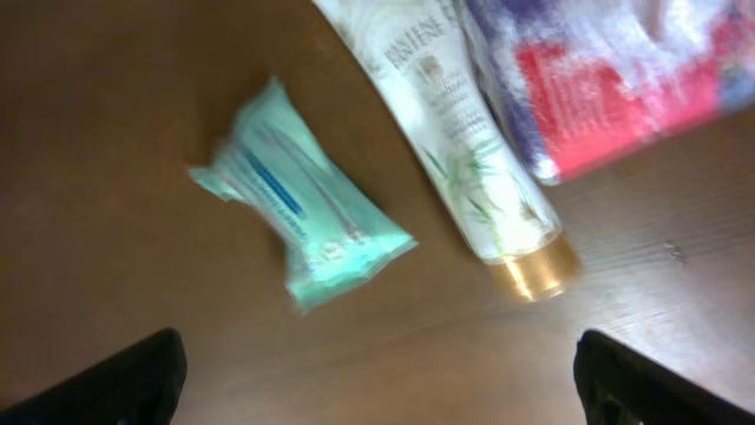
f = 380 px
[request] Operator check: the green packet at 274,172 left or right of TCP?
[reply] Left, that's it.
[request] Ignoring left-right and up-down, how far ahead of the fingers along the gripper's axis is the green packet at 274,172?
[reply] Still 4.9 in.
